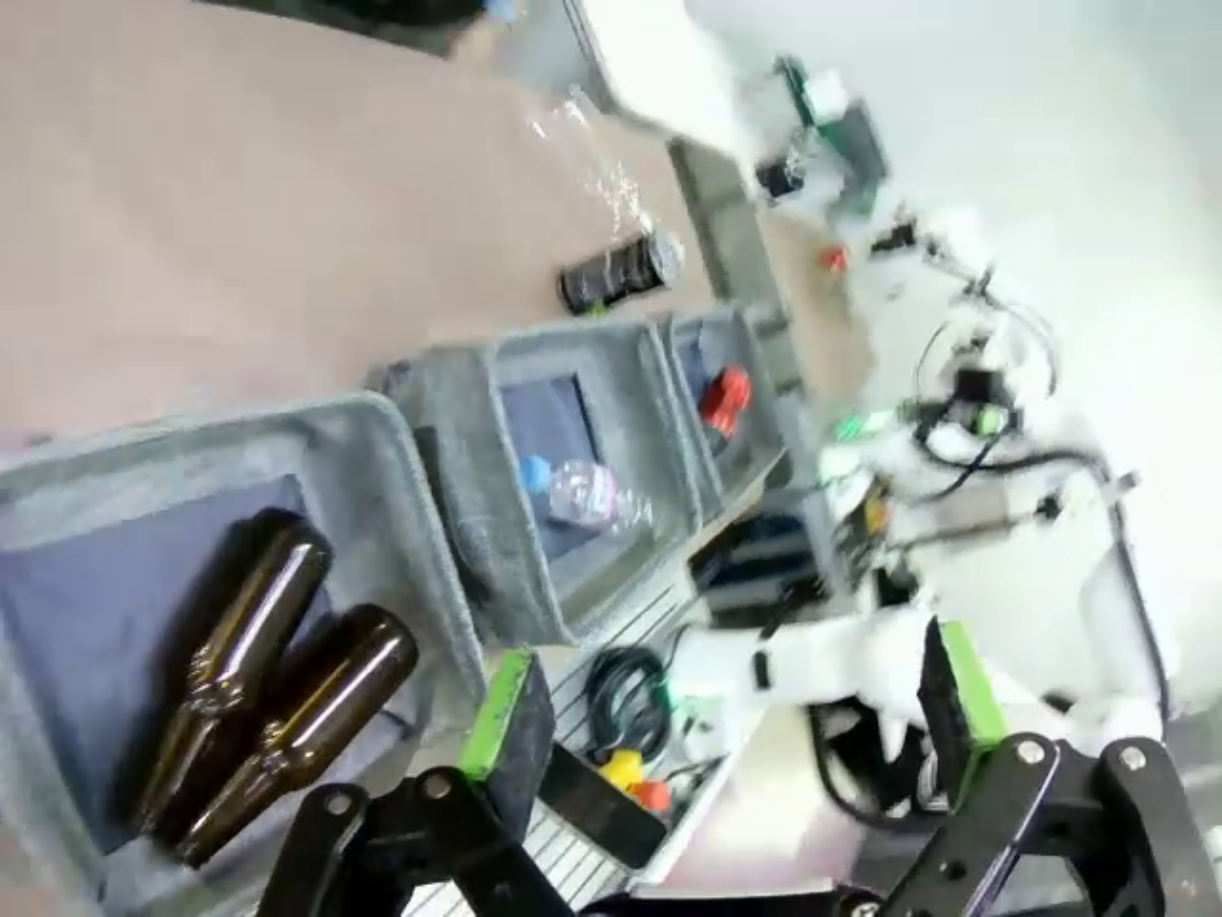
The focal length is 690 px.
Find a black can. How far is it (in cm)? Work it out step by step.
Position in the image: (621, 279)
Opposite edges: (560, 294), (682, 249)
Apparent span = √((682 − 560)² + (294 − 249)²) = 130 px
Real span ≈ 13.3 cm
Distance from the camera = focal length × real span / apparent span = 690 × 13.3 / 130 = 70.6 cm
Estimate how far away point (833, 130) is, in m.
2.076
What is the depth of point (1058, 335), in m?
2.593
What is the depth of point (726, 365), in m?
0.978
